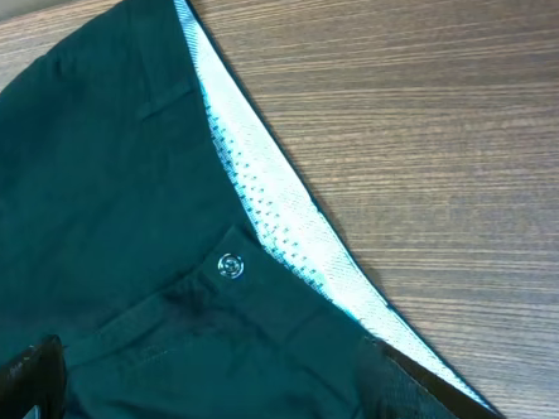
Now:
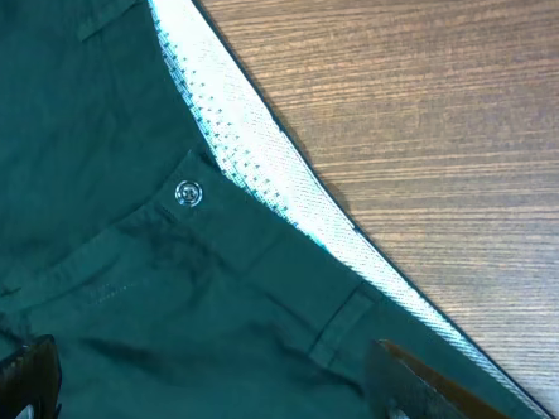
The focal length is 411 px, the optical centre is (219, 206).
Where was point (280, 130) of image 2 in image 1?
[319, 212]
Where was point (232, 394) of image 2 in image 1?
out of view
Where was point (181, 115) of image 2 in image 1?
[226, 192]
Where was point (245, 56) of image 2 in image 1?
[287, 144]
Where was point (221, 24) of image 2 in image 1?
[267, 114]
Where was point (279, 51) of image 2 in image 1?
[318, 142]
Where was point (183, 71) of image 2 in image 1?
[230, 152]
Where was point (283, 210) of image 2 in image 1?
[319, 286]
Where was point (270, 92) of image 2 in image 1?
[309, 179]
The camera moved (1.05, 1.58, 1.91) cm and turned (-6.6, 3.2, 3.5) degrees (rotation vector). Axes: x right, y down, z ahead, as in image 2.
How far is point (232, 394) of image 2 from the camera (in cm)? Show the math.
In image 1: out of view, so can't triangulate
Depth by eye ≈ 24.4 cm
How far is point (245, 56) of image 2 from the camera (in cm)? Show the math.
In image 1: (287, 144)
Lens distortion: small
Corrected for the turn = (287, 144) rotated by (6.6, -3.2, -3.5) degrees = (260, 92)
Parallax in y = 92 - 56 = 36 px
Pixels from centre = 92 - 206 = -114 px
Depth = (focal length * move down - pixels from centre * move ahead) / parallax = (411 * 1.58 - (-114) * 1.91) / 36 = (649.38 - (-217.74)) / 36 = 867.12 / 36 = 24.1 cm
